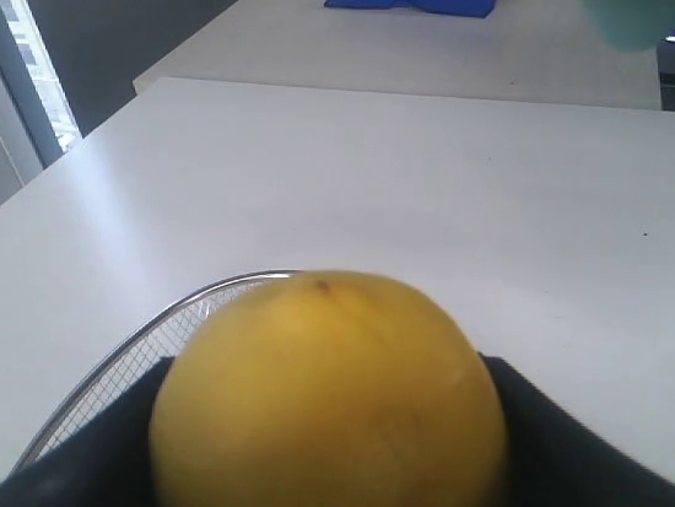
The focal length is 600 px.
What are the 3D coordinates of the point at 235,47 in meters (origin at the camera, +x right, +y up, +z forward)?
(-0.175, 0.351, 1.020)

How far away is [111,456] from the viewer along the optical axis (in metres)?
0.080

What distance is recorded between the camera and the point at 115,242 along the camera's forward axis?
0.614 metres

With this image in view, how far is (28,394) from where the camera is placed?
466 mm

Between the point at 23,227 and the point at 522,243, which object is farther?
the point at 23,227

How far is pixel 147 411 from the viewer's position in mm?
93

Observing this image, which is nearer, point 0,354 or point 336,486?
point 336,486

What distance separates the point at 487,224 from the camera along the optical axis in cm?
55.4

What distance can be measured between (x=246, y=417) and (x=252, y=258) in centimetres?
48.6

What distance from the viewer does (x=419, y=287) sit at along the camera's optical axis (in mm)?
501

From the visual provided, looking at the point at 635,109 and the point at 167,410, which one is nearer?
the point at 167,410

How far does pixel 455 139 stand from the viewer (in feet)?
2.227

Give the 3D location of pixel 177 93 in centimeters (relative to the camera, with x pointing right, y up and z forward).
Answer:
(-24.0, 23.9, 89.8)

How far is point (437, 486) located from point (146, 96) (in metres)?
0.926

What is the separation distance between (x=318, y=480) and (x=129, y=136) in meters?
0.804

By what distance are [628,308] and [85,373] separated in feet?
1.366

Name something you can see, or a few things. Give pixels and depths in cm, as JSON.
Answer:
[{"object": "lemon", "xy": [328, 419], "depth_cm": 8.0}]

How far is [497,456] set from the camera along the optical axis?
91 mm
